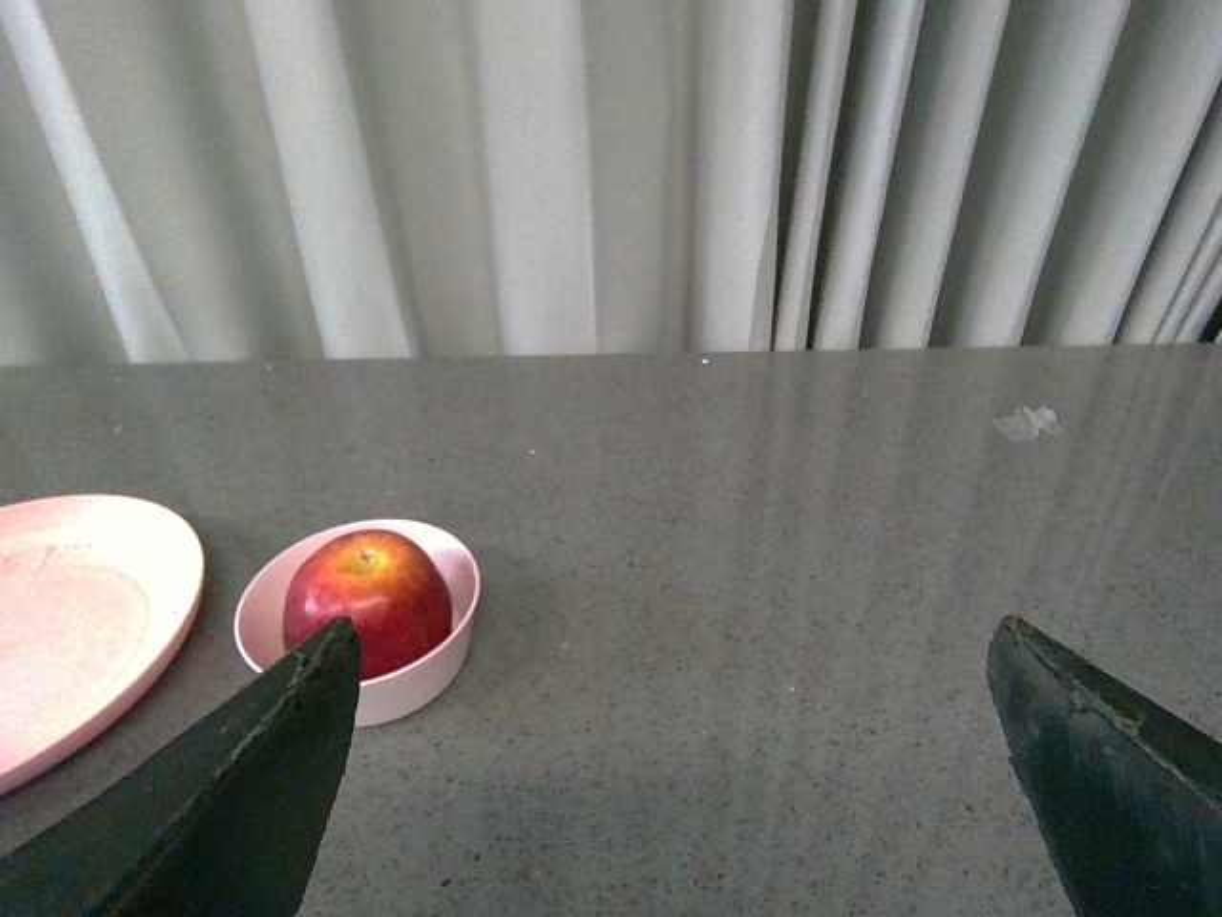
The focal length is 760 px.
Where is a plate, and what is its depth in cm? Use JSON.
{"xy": [100, 568], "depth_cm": 45.8}
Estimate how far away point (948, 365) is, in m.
0.709
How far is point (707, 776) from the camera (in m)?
0.343
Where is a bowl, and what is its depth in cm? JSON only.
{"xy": [392, 696], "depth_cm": 35.3}
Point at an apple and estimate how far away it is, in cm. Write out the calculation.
Location: (371, 577)
Endpoints: (296, 572), (447, 633)
Size in pixels = sqrt((447 - 296)^2 + (633 - 572)^2) = 163 px
Actual size ≈ 7.7 cm
Distance = focal length * actual size / size in pixels = 760 * 7.7 / 163 = 35.9 cm
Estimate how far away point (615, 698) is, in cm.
38.0
